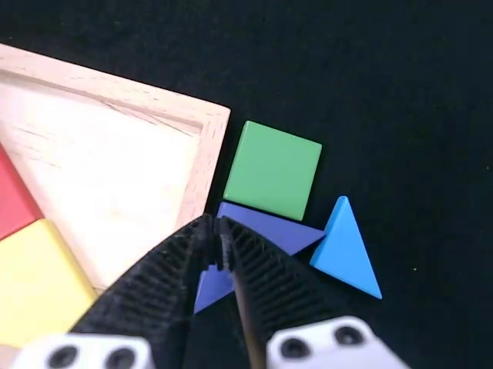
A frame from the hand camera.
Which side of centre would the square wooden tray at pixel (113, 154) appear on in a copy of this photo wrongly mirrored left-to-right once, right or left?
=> right
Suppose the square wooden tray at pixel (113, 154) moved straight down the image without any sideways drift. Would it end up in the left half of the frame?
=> yes
